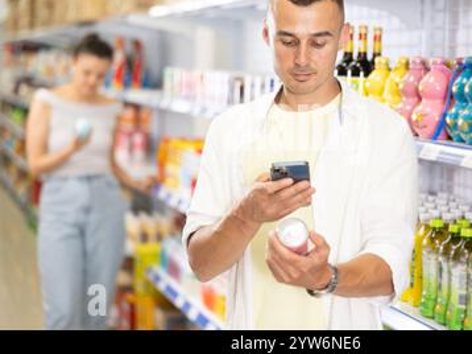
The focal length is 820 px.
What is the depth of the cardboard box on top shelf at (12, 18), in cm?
910.9
